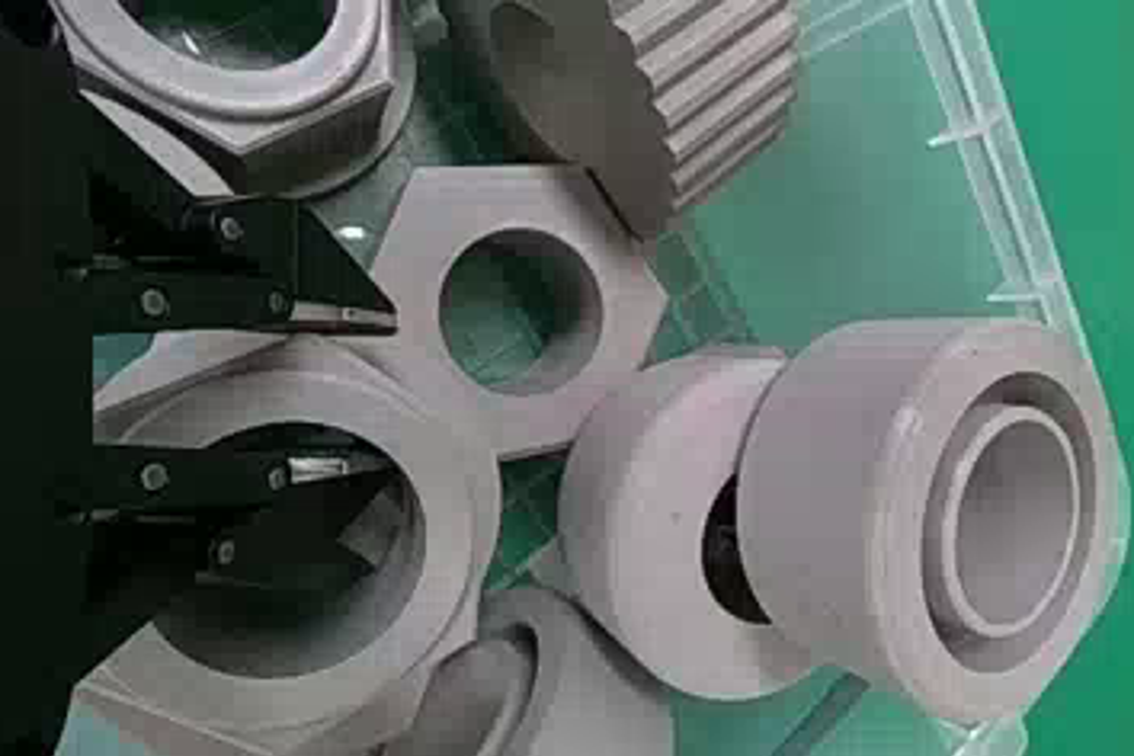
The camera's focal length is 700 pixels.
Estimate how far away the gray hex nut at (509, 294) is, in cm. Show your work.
Physical size ~ 7.6 cm
Endpoints: (445, 384), (591, 181)
Size in pixels = sqrt((591 - 445)**2 + (384 - 181)**2) = 250 px
Depth = focal length * physical size / size in pixels = 700 * 7.6 / 250 = 21.3 cm
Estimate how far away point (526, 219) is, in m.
0.205
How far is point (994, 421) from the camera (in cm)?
15.8
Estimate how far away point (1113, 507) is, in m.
0.192
